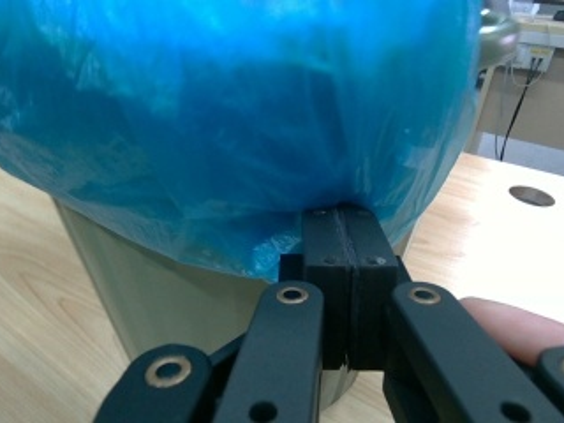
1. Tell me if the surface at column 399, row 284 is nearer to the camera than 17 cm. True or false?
true
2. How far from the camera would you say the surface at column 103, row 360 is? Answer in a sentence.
The distance from the camera to the surface at column 103, row 360 is 24.4 cm.
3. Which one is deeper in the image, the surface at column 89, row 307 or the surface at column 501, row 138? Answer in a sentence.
Checking the surface at column 501, row 138 against the surface at column 89, row 307, the farther from the camera turns out to be the surface at column 501, row 138.
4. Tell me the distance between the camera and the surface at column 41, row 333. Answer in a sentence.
The surface at column 41, row 333 lies at roughly 26.1 cm from the camera.
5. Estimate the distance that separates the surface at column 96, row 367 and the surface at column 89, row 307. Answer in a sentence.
The segment joining the surface at column 96, row 367 and the surface at column 89, row 307 has a length of 5.5 cm.
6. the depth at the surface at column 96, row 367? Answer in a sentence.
The range from the camera to the surface at column 96, row 367 is 23.9 cm.
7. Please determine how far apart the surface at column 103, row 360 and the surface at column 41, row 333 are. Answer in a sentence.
The distance from the surface at column 103, row 360 to the surface at column 41, row 333 is 5.2 cm.
